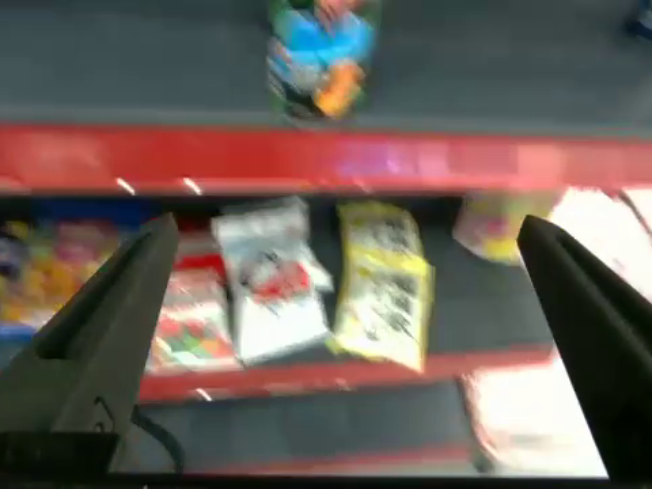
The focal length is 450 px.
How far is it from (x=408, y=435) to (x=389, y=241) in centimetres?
48.2

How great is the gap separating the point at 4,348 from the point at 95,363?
0.646 metres

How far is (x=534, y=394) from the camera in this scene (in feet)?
3.631

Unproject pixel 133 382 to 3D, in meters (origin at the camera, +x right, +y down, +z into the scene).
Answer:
(-0.040, 0.029, 0.091)

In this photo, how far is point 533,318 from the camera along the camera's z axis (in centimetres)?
73.9

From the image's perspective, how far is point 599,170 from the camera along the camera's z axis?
0.356 m

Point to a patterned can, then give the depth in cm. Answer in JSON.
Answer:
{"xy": [321, 55], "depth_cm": 25.9}

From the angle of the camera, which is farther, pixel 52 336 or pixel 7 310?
pixel 7 310

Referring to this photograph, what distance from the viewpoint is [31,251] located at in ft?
2.085

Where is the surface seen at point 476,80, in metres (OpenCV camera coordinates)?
(0.121, -0.132, 0.365)

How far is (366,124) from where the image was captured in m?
0.307

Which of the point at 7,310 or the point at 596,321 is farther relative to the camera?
the point at 7,310

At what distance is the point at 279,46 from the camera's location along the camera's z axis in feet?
0.884

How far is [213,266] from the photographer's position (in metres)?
0.653

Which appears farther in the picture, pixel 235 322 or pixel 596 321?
pixel 235 322

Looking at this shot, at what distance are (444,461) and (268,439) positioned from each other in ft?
1.266

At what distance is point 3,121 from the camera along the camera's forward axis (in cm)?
26.9

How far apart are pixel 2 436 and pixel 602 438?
0.103 m
